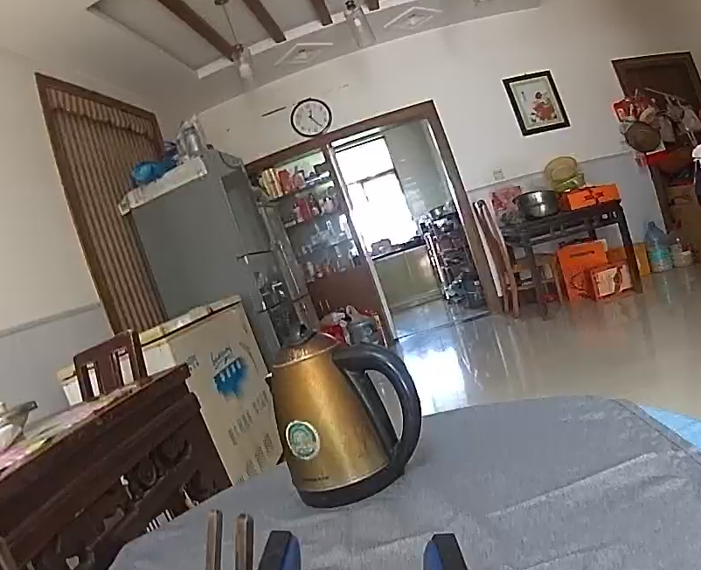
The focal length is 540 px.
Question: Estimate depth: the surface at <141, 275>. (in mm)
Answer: 3142 millimetres.

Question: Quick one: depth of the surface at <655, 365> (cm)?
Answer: 229.6 centimetres.

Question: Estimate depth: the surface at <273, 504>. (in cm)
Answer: 72.1 centimetres.

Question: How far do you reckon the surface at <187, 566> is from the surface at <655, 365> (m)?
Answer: 2.394 metres.

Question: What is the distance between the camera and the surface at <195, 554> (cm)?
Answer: 63.3 centimetres.

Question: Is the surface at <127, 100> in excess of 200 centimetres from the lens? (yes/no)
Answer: Yes.

